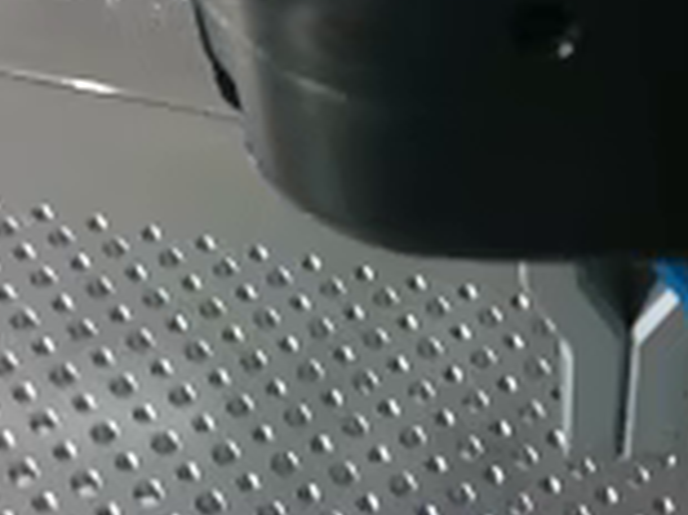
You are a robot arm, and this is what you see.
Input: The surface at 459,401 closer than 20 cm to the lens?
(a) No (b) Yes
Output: (a)
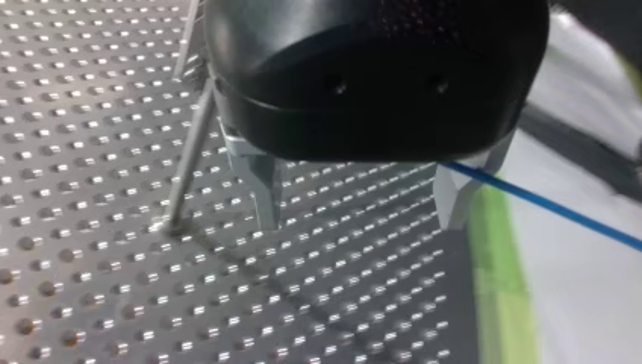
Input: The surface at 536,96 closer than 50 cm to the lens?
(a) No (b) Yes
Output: (a)
